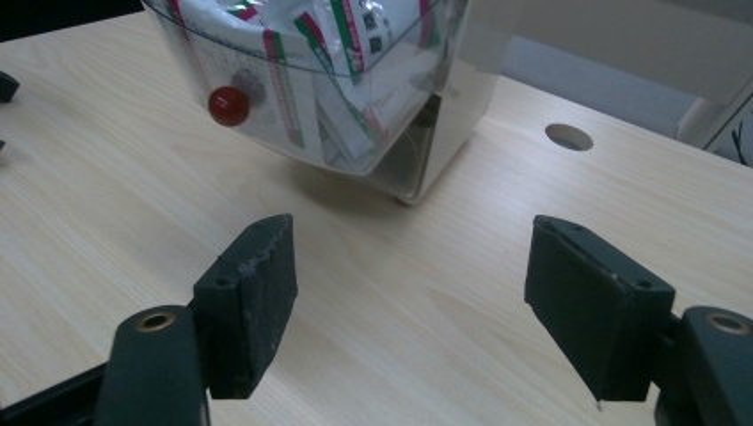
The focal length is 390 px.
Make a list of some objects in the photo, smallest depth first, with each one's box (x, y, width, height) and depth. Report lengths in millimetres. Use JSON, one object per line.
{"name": "white snack packet", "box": [169, 0, 154, 162], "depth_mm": 148}
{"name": "clear plastic container", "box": [144, 0, 304, 176], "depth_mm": 153}

